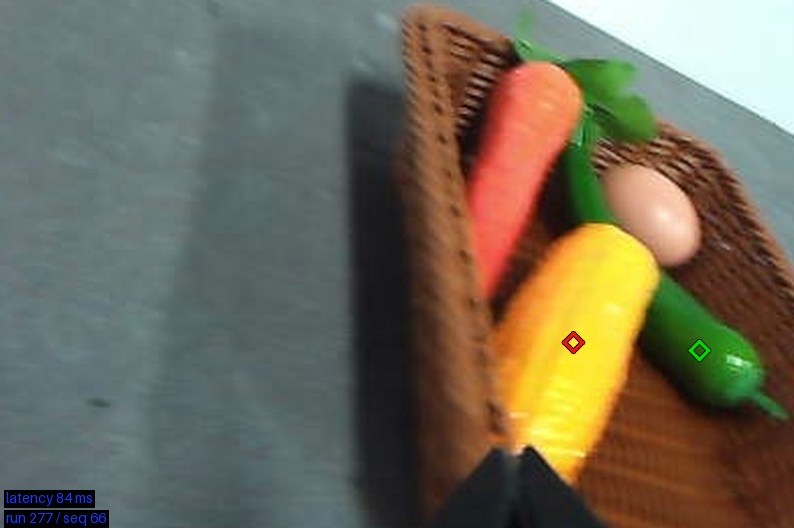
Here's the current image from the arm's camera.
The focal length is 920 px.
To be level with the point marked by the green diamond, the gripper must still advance 9.0 in.
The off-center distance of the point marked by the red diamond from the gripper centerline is 0.7 in to the right.
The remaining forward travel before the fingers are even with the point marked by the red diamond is 6.2 in.
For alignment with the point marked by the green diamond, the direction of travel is right.
